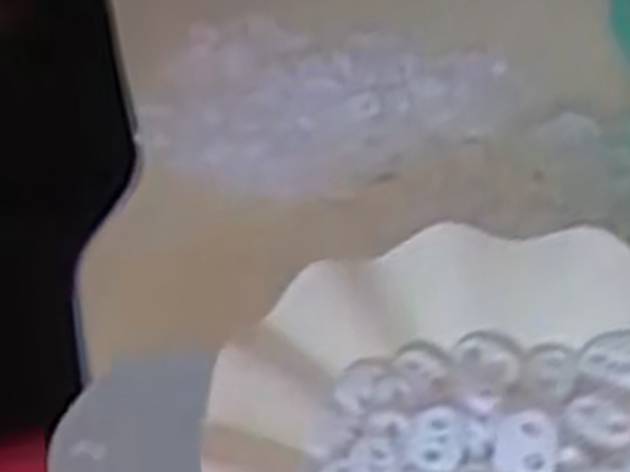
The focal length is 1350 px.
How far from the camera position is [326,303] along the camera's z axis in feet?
1.438

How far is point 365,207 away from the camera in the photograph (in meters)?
0.644

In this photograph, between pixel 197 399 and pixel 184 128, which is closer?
pixel 197 399

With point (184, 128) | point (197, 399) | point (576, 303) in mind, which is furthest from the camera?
point (184, 128)

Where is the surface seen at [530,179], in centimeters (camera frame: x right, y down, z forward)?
(10.5, -2.7, 68.1)

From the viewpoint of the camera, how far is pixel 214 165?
27.67 inches

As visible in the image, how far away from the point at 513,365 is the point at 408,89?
11.80 inches

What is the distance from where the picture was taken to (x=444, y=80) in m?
0.702

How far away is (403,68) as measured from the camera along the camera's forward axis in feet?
2.309

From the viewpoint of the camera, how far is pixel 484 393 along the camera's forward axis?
410 millimetres

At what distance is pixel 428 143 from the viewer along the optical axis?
670 millimetres

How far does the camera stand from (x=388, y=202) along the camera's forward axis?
65.6 centimetres

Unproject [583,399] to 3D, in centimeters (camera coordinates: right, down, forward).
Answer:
(8.1, 5.0, 41.2)

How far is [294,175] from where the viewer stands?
68.0cm

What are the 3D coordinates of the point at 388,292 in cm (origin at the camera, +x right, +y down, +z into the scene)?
(2.3, 1.9, 43.9)

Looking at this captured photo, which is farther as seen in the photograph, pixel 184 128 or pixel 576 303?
pixel 184 128

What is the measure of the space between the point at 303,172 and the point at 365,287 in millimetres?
249

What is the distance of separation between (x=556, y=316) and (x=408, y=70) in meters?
0.285

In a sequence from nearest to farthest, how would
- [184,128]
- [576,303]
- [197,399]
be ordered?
[197,399], [576,303], [184,128]

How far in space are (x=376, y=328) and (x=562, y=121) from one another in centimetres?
27.0

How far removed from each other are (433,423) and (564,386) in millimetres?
52

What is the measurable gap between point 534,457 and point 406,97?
34.4cm
